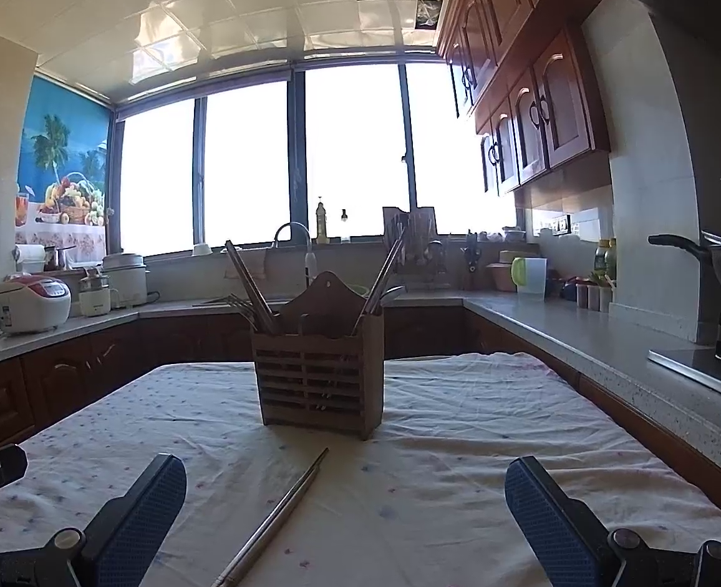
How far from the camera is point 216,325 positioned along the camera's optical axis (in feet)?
5.012

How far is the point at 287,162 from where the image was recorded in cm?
222.1

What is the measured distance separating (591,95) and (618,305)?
1.908ft

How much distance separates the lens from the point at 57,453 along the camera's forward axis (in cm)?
32.3

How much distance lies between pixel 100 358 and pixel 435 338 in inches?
52.87

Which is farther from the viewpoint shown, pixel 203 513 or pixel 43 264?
pixel 43 264

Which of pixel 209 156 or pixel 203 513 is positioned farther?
pixel 209 156

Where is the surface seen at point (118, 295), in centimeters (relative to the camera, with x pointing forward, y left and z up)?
(174.6, 126.9, 3.0)

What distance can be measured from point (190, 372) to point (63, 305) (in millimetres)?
921

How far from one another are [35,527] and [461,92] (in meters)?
2.216

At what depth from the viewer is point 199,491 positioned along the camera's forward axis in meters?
0.289

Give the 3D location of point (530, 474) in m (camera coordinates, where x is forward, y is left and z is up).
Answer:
(0.087, -0.046, -0.046)

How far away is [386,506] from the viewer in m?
0.274

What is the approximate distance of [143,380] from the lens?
645mm

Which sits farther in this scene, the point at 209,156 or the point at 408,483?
the point at 209,156

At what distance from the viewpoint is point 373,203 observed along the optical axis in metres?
2.194

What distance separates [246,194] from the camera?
2.250m

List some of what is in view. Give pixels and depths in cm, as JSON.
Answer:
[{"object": "slatted wooden holder", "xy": [320, 383], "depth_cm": 42.1}]
